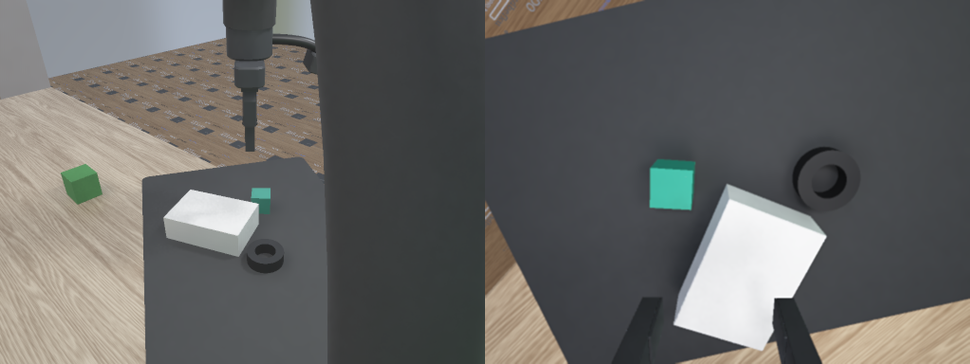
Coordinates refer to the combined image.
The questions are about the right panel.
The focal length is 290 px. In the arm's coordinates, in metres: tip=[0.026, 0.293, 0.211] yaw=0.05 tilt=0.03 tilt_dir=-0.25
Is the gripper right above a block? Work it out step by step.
Block: at (672, 184)
Going straight down, the gripper lands at: (715, 196)
Offset right in the picture ≈ -0.035 m
Offset up in the picture ≈ 0.023 m
Picture right, in the arm's axes = (cos(yaw), sin(yaw)) = (cos(0.05), sin(0.05)) = (0.999, 0.050)
Picture up, in the arm's axes = (-sin(yaw), cos(yaw)) = (-0.050, 0.999)
Move = offset right × picture right + offset up × picture up = -0.035 × (0.999, 0.050) + 0.023 × (-0.050, 0.999) = (-0.036, 0.021) m
Target = tip + move = (0.026, 0.293) + (-0.036, 0.021) = (-0.010, 0.314) m
Length of the move = √((-0.036)² + 0.021²) = 0.042 m
Lined up (within 0.02 m)? 0.042 ≥ 0.02, so no
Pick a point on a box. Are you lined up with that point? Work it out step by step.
Box: at (745, 267)
Going straight down, the gripper lands at: (715, 196)
Offset right in the picture ≈ 0.027 m
Offset up in the picture ≈ -0.050 m
Picture right, in the arm's axes = (cos(yaw), sin(yaw)) = (cos(0.05), sin(0.05)) = (0.999, 0.050)
Picture up, in the arm's axes = (-sin(yaw), cos(yaw)) = (-0.050, 0.999)
Move = offset right × picture right + offset up × picture up = 0.027 × (0.999, 0.050) + (-0.050) × (-0.050, 0.999) = (0.029, -0.049) m
Target = tip + move = (0.026, 0.293) + (0.029, -0.049) = (0.055, 0.244) m
Length of the move = √(0.029² + (-0.049)²) = 0.057 m
Lined up (within 0.02 m)? 0.057 ≥ 0.02, so no
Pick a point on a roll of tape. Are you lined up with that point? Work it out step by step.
Roll of tape: at (841, 185)
Going straight down, the gripper lands at: (715, 196)
Offset right in the picture ≈ 0.117 m
Offset up in the picture ≈ 0.015 m
Picture right, in the arm's axes = (cos(yaw), sin(yaw)) = (cos(0.05), sin(0.05)) = (0.999, 0.050)
Picture up, in the arm's axes = (-sin(yaw), cos(yaw)) = (-0.050, 0.999)
Move = offset right × picture right + offset up × picture up = 0.117 × (0.999, 0.050) + 0.015 × (-0.050, 0.999) = (0.116, 0.021) m
Target = tip + move = (0.026, 0.293) + (0.116, 0.021) = (0.142, 0.314) m
Length of the move = √(0.116² + 0.021²) = 0.118 m
Lined up (within 0.02 m)? 0.118 ≥ 0.02, so no
